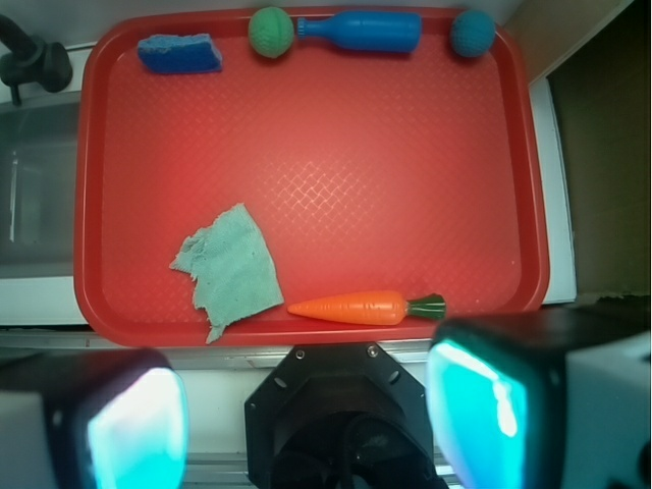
Query: What's the depth of the red tray seen at (408, 195) in this frame?
Result: About 0.30 m
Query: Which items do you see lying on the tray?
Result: A blue sponge, a green ball, a blue bottle, a blue ball, a teal cloth and a toy carrot.
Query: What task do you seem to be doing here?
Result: Probably picking up or sorting objects on a tray.
Query: please estimate depth for the teal cloth seen at (227, 267)
Result: About 0.29 m
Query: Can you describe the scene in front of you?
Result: I'm looking down at a red tray holding a blue sponge, a green ball, a blue bottle, a blue ball, a torn teal cloth and an orange toy carrot. A grey sink basin with a dark tap is to the left of the tray. My two gripper fingers, with glowing cyan pads, show at the bottom of the view.
Query: need distance the green crocheted ball seen at (271, 32) to the red tray seen at (408, 195)
Result: About 0.18 m
Query: How far off is the blue-teal ball seen at (473, 32) from whoever took this picture?
Result: About 0.28 m
